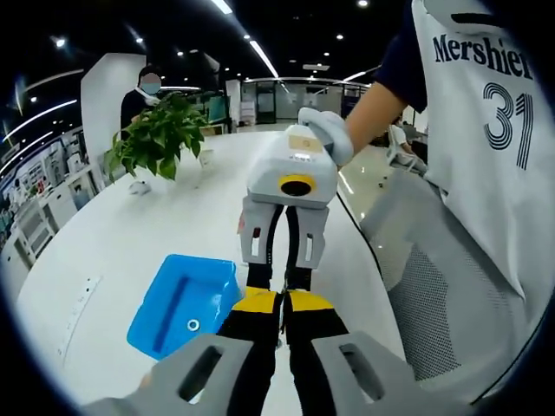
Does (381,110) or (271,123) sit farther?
(271,123)

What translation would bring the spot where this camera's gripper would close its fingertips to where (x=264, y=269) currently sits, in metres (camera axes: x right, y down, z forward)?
(-0.019, -0.004, 0.043)

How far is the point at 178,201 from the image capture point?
508 millimetres

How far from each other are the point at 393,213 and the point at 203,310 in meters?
0.390

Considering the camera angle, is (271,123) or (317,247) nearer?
(317,247)

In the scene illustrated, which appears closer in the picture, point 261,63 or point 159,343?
point 159,343

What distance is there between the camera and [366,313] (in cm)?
21.6

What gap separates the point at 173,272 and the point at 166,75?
5893 millimetres

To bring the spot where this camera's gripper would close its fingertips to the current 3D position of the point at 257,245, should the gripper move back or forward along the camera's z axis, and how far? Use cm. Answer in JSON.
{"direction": "forward", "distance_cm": 5.0}

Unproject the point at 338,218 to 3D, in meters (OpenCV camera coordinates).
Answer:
(0.137, 0.024, 0.420)

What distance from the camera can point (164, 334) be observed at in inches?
6.90

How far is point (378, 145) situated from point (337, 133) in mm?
5278

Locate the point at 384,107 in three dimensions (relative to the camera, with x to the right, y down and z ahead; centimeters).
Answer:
(17.5, -17.1, 23.9)

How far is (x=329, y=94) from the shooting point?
5311mm

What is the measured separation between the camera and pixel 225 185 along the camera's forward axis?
0.594 metres

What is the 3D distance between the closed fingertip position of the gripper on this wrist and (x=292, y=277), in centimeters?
4.3

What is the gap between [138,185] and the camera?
1.821ft

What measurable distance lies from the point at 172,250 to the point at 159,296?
0.145 meters

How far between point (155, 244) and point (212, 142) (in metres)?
1.130

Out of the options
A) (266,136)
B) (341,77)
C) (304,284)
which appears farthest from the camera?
(341,77)

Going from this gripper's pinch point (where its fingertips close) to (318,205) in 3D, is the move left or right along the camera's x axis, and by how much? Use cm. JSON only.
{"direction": "right", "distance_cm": 3.3}

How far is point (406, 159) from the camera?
1772mm

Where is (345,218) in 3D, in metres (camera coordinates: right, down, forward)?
(0.155, 0.024, 0.420)

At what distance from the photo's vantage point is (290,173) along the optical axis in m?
0.124

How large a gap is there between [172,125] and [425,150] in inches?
170.05

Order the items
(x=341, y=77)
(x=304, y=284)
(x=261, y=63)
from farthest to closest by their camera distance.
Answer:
(x=341, y=77) > (x=261, y=63) > (x=304, y=284)

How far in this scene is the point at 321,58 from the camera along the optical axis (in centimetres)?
381.5
